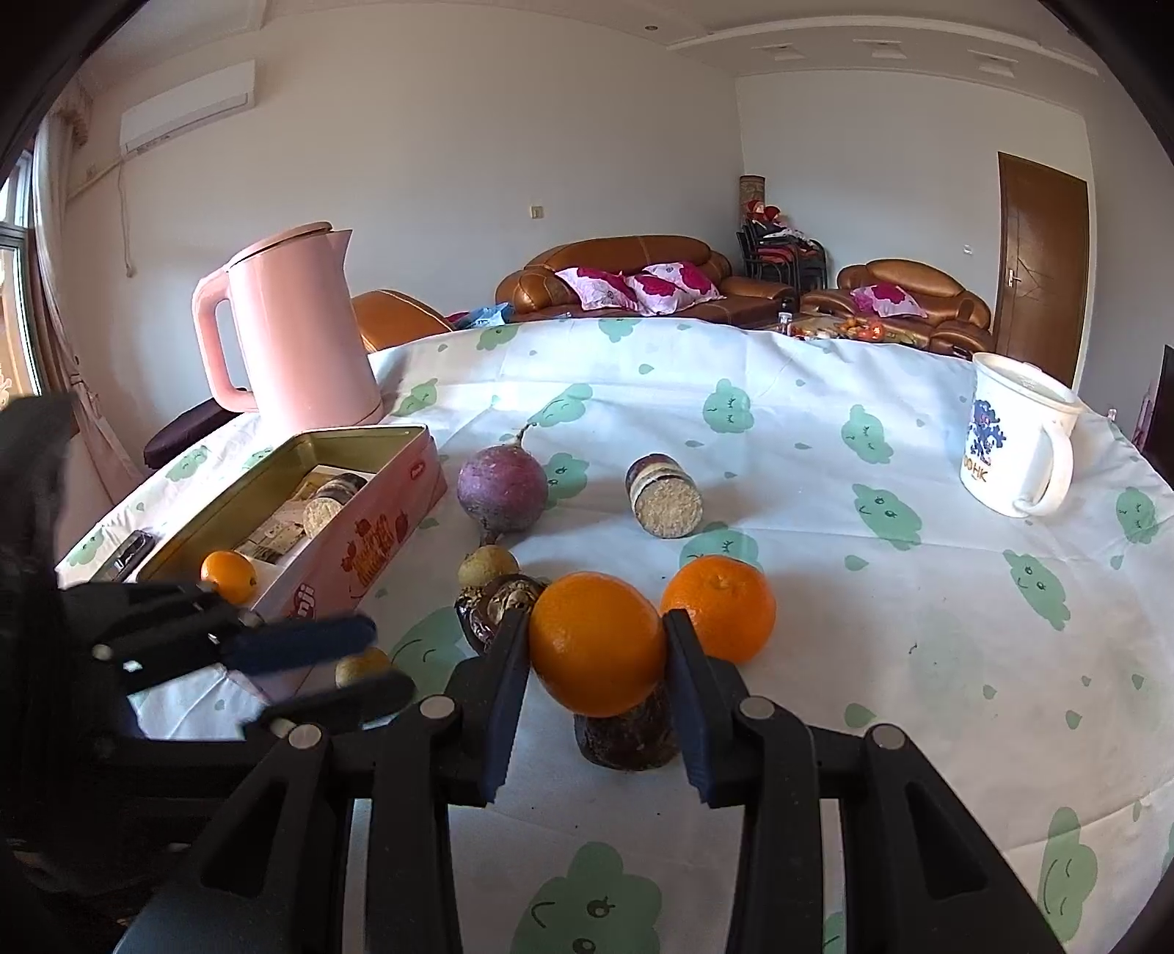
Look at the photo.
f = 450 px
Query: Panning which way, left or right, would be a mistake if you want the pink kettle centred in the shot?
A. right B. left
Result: A. right
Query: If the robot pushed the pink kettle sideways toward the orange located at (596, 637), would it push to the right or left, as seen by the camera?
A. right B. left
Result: A. right
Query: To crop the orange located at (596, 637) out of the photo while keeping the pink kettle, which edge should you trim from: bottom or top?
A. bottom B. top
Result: A. bottom
